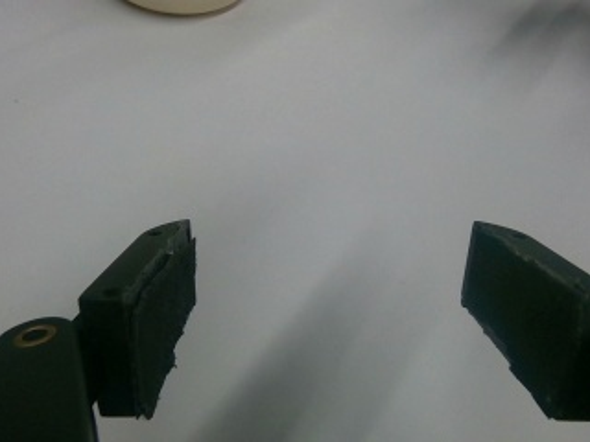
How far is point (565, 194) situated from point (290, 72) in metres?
0.166

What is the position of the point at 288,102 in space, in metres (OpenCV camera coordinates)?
(-0.004, -0.065, 0.219)

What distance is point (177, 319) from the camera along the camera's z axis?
0.281 feet

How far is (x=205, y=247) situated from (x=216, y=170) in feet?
0.135

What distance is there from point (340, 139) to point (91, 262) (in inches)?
5.15

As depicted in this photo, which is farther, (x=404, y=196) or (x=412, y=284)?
(x=404, y=196)

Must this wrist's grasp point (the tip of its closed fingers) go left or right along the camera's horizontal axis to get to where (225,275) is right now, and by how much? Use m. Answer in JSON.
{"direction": "left", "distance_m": 0.038}

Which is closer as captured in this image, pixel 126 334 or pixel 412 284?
pixel 126 334

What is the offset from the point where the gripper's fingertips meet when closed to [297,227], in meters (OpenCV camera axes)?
(-0.009, -0.004, 0.063)

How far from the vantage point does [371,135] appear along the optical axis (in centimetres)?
21.5

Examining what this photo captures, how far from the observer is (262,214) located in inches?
6.95

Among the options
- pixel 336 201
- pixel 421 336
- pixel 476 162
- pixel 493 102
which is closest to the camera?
pixel 421 336

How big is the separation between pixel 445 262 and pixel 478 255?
0.281 ft

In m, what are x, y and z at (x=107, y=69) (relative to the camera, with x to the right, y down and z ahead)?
(-0.101, -0.082, 0.212)

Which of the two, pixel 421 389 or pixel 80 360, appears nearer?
pixel 80 360

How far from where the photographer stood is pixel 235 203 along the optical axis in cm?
17.8

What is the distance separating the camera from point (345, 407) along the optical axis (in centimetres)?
13.9

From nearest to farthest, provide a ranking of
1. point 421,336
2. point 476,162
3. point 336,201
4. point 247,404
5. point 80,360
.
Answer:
1. point 80,360
2. point 247,404
3. point 421,336
4. point 336,201
5. point 476,162

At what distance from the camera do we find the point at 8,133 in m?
0.180

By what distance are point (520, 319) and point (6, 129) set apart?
8.42 inches

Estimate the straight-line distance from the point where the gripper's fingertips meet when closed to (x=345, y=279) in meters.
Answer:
0.057

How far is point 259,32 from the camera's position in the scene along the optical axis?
0.250 metres

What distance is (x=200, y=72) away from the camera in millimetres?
221

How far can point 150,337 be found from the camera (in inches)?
2.78

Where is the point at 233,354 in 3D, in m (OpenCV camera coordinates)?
(-0.022, 0.048, 0.143)

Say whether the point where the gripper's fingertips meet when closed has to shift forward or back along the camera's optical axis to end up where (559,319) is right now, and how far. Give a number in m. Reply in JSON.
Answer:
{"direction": "back", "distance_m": 0.040}

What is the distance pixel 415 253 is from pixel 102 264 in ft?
0.428
